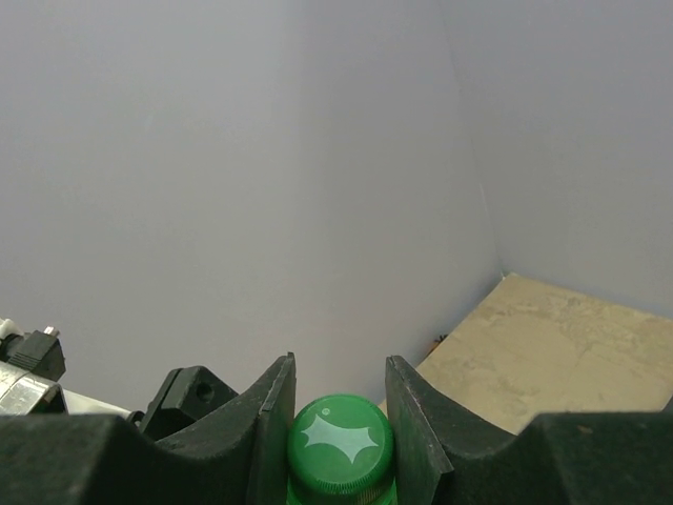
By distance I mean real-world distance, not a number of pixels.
distance from the point at (531, 451) to the point at (14, 325) is roughly 7.1 inches
In this photo, of the point at (531, 451) and the point at (589, 237), the one closer to the camera is the point at (531, 451).
The distance from the point at (548, 162) to the point at (487, 71) is 6.9 inches.
The camera's distance to the point at (14, 325) comes out to 6.4 inches.
